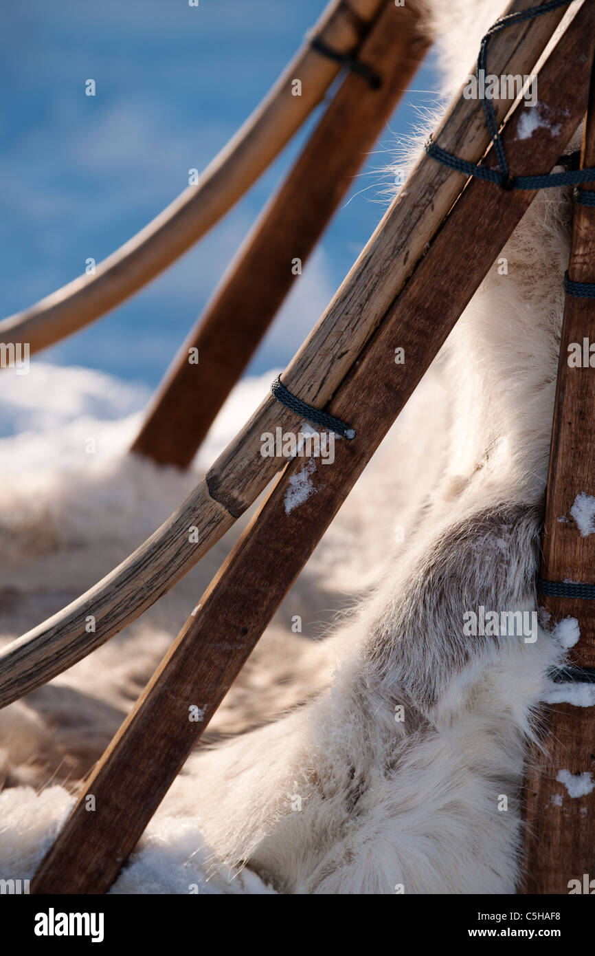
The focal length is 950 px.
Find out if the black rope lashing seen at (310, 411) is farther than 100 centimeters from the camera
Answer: no
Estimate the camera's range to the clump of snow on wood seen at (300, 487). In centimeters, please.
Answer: 62.5 centimeters, roughly.
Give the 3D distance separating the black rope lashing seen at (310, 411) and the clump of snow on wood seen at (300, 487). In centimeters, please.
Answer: ~5.1 centimeters
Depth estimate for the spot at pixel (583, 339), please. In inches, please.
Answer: About 23.9 inches from the camera.
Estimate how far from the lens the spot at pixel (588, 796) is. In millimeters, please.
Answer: Looks like 639 millimeters.
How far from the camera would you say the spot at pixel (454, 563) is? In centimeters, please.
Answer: Roughly 64.9 centimeters from the viewpoint.
